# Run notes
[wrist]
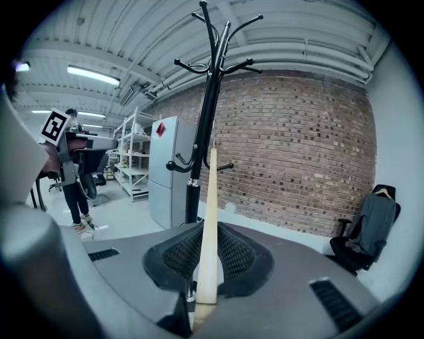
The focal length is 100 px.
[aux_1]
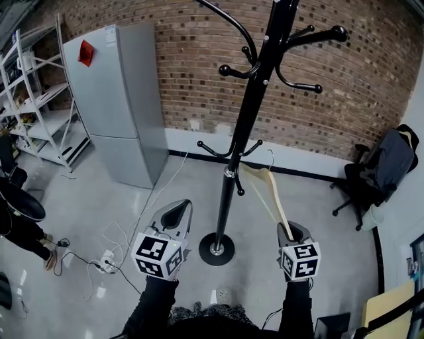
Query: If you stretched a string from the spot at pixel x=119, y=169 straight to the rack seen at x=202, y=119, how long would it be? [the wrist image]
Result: 2.90 m
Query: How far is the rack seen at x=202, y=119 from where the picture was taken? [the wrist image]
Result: 0.28 m
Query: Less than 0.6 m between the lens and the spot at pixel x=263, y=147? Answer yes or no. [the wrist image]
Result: No
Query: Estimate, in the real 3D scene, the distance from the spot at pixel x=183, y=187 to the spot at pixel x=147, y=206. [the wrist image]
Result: 1.03 m
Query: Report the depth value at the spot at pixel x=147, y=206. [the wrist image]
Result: 1.66 m
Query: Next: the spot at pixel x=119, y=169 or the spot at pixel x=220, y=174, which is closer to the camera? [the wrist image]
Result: The spot at pixel x=220, y=174
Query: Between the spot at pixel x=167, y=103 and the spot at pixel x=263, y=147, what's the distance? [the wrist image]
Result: 2.16 m
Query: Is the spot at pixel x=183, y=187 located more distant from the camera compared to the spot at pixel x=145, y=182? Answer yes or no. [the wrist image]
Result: No
